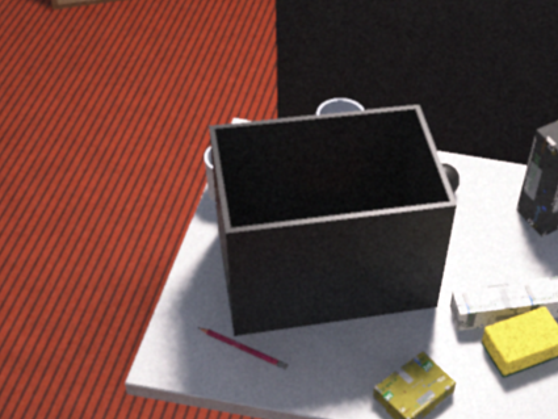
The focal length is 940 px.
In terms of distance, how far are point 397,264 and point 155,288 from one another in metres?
1.101

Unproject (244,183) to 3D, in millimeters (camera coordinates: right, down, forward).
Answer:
(-50, -38, 1398)

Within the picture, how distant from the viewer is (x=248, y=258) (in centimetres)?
122.2

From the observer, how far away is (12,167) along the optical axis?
2.561 meters

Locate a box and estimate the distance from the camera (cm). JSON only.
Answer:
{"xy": [414, 390], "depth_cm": 124.2}

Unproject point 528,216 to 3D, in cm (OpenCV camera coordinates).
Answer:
(39.6, 1.0, 147.3)

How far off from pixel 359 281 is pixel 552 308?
0.290 metres

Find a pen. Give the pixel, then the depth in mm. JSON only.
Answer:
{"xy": [244, 348], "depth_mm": 1318}

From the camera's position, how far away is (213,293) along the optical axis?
1.395 meters

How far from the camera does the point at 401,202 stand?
148.2cm

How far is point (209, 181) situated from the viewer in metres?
1.496

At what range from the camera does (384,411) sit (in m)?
1.253

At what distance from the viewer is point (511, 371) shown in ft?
4.188

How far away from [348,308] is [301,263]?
0.132 metres

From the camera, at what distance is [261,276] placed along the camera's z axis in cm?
125.4
